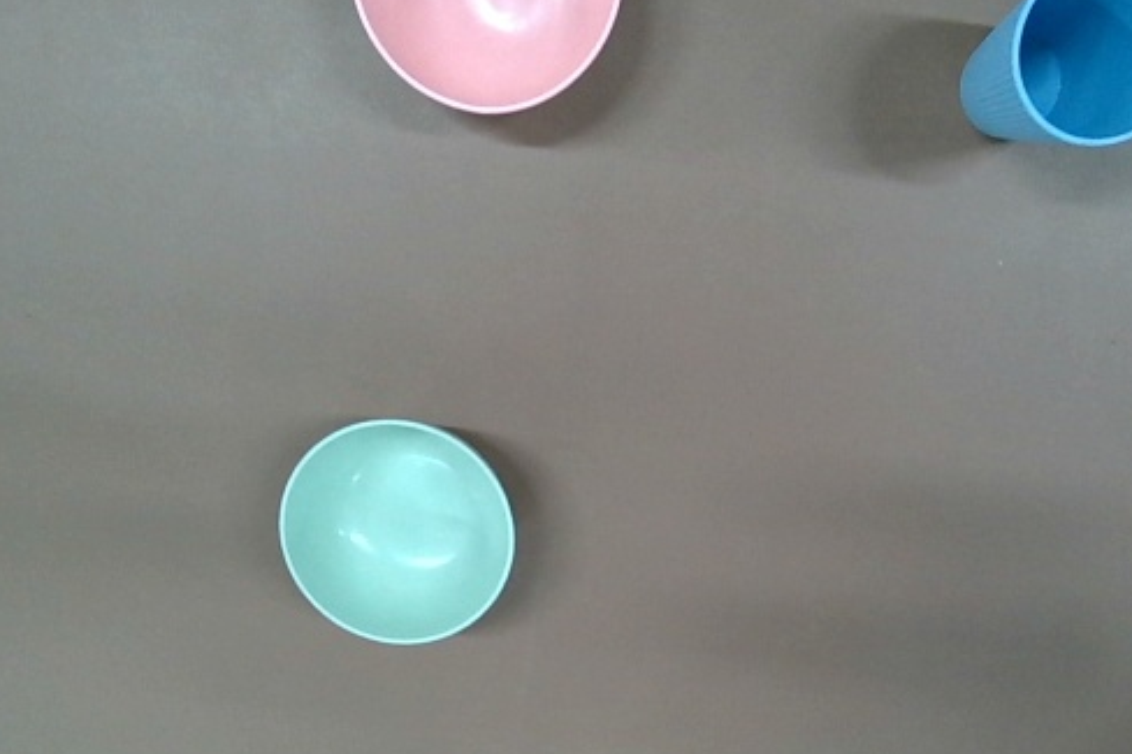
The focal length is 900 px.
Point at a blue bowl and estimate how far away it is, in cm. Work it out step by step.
Pixel: (395, 516)
Endpoints: (281, 532), (513, 532)
Apparent size = 513 - 281 = 232 px
Actual size: about 13.4 cm
Depth = focal length * actual size / apparent size = 900 * 13.4 / 232 = 52.0 cm
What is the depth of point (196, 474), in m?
0.561
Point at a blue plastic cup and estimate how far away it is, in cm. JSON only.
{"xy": [1086, 63], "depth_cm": 46.3}
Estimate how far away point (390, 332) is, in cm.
53.7
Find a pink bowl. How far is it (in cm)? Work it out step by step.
Pixel: (488, 5)
Endpoints: (360, 12), (615, 12)
Apparent size = 615 - 360 = 255 px
Actual size: about 12.8 cm
Depth = focal length * actual size / apparent size = 900 * 12.8 / 255 = 45.2 cm
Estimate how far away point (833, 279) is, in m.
0.522
